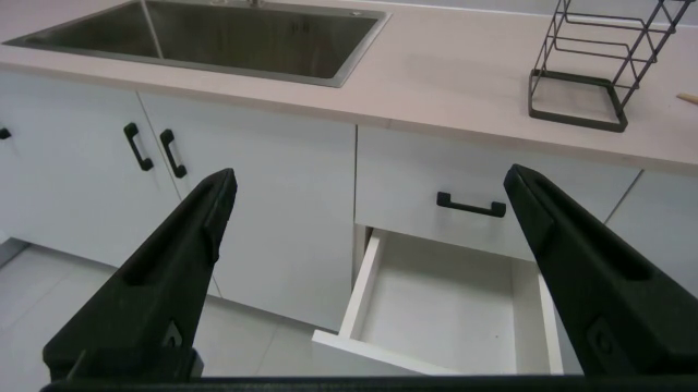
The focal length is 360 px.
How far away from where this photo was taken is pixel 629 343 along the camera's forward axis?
0.242ft

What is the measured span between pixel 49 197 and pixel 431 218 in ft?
3.135

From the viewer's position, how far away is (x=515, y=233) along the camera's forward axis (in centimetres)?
58.1

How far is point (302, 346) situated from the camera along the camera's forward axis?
1004mm

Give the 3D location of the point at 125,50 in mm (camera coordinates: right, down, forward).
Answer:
(-568, -391, 915)

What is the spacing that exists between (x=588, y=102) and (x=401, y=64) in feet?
0.974

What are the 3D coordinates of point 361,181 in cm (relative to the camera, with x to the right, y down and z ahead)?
(2.2, -3.5, 59.5)

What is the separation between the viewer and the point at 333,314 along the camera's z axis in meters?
0.890

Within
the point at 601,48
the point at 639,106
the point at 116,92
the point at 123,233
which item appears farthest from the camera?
the point at 123,233

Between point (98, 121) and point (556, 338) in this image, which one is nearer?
point (556, 338)

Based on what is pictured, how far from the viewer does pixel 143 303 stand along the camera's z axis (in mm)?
75

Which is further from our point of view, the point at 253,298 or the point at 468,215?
the point at 253,298

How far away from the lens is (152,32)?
986 mm

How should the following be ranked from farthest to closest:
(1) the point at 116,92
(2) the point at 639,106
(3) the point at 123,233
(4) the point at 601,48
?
(3) the point at 123,233
(4) the point at 601,48
(1) the point at 116,92
(2) the point at 639,106

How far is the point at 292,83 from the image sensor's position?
568 mm

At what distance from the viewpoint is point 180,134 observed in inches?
25.07

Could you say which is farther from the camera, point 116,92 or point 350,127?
point 116,92

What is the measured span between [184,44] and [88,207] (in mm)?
502

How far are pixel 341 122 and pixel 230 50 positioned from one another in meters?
0.622

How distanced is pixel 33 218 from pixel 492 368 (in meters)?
1.242

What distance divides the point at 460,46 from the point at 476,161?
0.321 meters

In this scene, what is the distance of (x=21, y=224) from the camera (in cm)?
106.8

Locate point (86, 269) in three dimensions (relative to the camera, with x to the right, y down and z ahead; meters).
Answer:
(-0.852, 0.218, 1.168)
